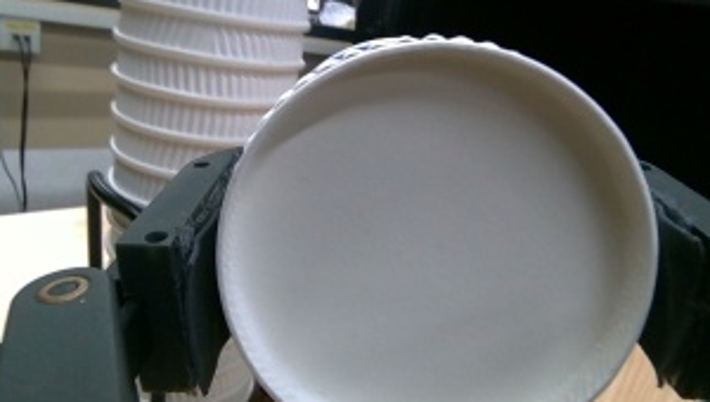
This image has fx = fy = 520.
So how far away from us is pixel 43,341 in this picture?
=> Around 2.4 inches.
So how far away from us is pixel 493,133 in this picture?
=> Around 3.4 inches.
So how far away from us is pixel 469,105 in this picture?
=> Around 3.4 inches.
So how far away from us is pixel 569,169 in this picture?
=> Around 3.4 inches.
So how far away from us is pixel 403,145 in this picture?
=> Around 3.4 inches.
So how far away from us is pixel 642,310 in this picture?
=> Around 3.2 inches.
